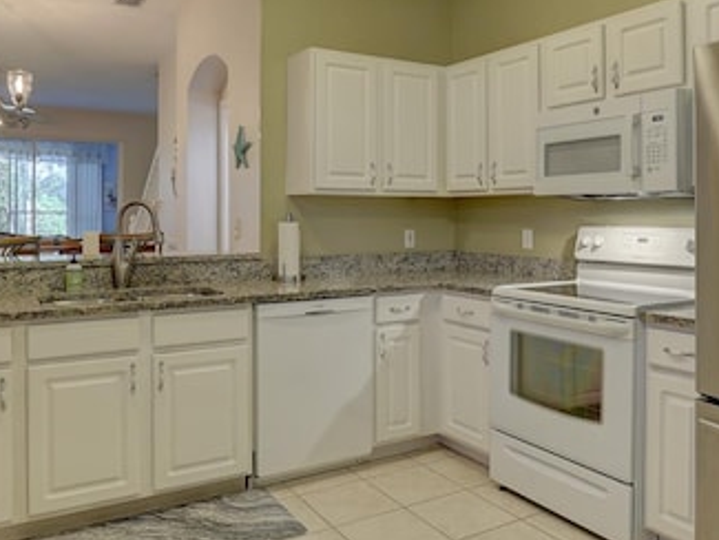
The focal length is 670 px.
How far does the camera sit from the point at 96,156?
9831 millimetres

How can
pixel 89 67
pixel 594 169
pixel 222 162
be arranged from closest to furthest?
pixel 594 169, pixel 222 162, pixel 89 67

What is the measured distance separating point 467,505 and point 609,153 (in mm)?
1632

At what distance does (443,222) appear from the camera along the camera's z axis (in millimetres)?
4307

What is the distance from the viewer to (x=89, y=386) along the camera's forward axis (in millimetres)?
2688

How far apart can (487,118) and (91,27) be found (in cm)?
380

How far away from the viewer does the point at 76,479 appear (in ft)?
8.86

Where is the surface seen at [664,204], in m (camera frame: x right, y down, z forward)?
(1.38, -0.30, 3.00)

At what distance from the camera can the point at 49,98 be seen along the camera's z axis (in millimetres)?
8683

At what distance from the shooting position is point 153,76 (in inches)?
292

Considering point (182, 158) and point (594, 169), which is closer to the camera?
point (594, 169)

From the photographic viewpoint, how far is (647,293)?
2975 millimetres

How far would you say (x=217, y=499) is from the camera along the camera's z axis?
307 centimetres

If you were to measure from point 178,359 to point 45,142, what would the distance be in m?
7.77

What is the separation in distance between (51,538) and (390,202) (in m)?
2.44

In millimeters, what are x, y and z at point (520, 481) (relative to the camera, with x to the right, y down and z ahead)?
(697, 898, 2997)

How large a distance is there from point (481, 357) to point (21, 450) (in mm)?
1999

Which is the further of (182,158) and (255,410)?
(182,158)

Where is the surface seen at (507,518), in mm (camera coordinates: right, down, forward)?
(611, 1013, 2881)

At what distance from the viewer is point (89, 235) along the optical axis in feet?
11.1

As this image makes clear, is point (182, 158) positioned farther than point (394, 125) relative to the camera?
Yes

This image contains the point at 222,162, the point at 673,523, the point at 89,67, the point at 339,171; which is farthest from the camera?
the point at 89,67

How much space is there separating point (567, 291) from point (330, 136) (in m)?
1.43
